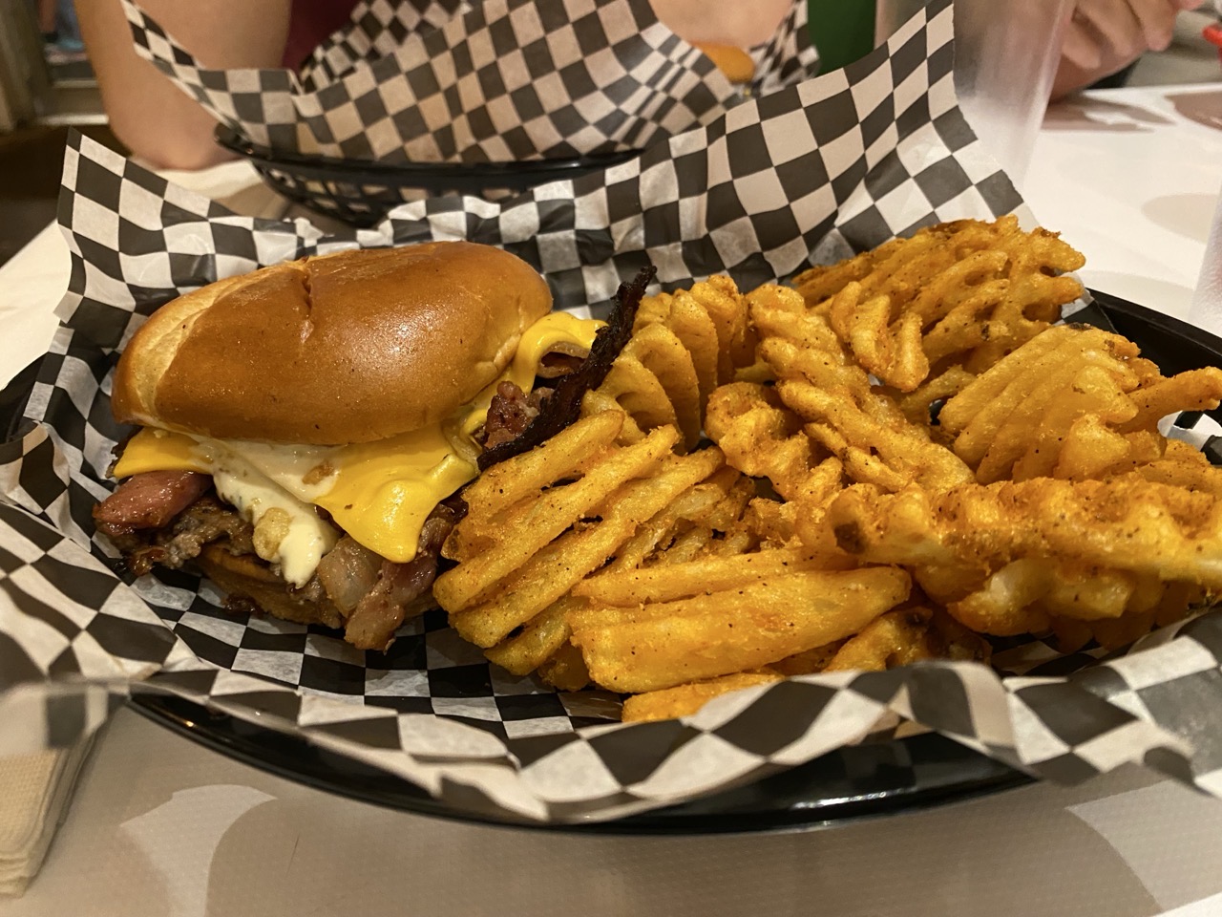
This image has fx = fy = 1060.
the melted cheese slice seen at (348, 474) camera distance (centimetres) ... 26.2
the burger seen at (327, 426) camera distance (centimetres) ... 25.3
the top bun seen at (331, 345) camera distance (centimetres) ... 25.4
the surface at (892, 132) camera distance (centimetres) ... 32.2
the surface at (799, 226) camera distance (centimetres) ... 33.6
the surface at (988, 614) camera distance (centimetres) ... 19.7
